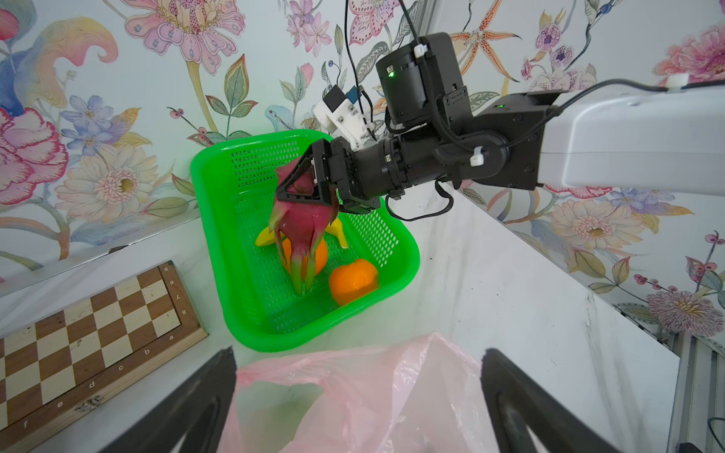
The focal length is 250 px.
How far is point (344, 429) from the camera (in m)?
0.176
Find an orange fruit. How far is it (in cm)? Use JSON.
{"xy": [353, 279], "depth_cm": 35.4}
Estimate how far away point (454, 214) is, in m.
0.578
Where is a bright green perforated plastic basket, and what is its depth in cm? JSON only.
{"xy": [273, 319], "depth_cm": 37.3}
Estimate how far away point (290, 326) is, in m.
0.371
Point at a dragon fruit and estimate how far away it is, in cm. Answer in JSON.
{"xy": [300, 221], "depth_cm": 31.2}
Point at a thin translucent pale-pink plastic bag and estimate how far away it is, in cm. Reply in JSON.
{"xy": [401, 398], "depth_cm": 17.7}
